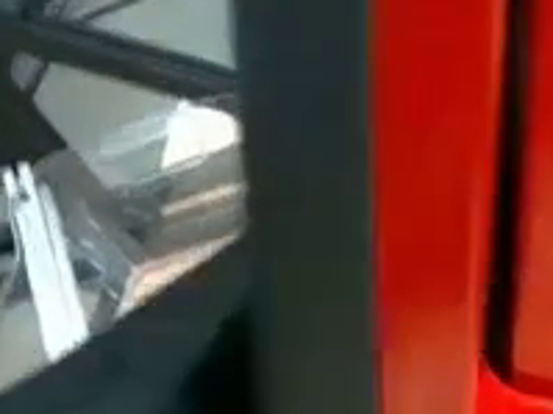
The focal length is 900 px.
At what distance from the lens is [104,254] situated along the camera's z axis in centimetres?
65.7

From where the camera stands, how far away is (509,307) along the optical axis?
7.2 centimetres

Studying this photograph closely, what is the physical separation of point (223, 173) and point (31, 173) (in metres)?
0.127

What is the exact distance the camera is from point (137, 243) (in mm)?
673

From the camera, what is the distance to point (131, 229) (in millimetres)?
670

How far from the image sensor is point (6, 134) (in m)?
0.598

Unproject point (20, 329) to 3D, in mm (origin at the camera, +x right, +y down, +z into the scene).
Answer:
(-166, 79, 650)

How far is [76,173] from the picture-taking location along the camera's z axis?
2.059 ft

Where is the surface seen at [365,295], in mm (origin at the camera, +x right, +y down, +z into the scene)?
(7, 6, 64)

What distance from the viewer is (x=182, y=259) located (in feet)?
2.167

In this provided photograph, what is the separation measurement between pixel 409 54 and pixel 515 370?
33 millimetres

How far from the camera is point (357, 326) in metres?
0.066

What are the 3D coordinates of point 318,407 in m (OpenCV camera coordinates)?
(0.004, 0.015, 0.072)

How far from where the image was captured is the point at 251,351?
84mm
